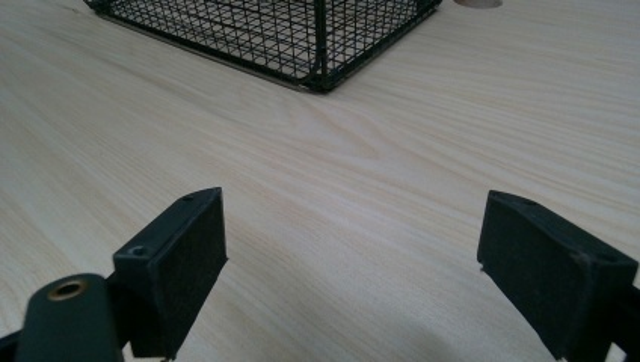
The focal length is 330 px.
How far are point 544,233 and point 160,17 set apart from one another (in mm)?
395

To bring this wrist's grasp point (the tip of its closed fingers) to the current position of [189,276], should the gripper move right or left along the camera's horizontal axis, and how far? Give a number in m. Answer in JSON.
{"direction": "left", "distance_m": 0.038}

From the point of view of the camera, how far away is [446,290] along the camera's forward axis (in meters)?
0.13

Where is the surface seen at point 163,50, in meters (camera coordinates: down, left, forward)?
(-0.116, 0.139, 0.291)

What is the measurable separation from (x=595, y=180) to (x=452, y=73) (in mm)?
119

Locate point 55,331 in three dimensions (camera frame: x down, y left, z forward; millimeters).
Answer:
(22, 39, 48)

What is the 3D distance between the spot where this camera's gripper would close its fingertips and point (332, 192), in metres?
0.05

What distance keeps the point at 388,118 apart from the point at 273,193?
9.0 cm

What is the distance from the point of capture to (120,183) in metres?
0.18

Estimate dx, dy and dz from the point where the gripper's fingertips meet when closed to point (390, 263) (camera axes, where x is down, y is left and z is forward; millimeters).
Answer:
(28, -20, 23)

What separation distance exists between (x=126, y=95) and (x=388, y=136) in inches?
7.55

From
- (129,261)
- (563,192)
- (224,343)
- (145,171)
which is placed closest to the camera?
(129,261)

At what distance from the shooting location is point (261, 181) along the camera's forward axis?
0.564 feet

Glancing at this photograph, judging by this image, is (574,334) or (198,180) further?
(198,180)

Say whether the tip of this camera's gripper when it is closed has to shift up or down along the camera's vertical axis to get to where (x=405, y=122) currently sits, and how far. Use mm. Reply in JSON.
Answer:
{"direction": "up", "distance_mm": 42}

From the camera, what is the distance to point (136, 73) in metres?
0.26

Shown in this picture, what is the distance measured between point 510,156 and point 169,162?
18.9cm

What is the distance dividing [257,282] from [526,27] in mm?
318

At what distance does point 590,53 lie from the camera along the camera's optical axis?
9.94 inches

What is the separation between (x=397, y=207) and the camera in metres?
0.16

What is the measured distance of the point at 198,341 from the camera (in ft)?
0.39

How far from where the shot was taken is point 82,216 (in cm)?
16.1

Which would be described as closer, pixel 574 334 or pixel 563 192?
pixel 574 334

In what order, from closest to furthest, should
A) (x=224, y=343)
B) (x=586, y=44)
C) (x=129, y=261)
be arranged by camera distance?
1. (x=129, y=261)
2. (x=224, y=343)
3. (x=586, y=44)

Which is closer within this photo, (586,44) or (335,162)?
(335,162)

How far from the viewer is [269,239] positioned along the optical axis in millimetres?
147

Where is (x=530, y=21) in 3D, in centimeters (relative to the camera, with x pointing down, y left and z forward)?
(-14.6, -19.4, 29.9)
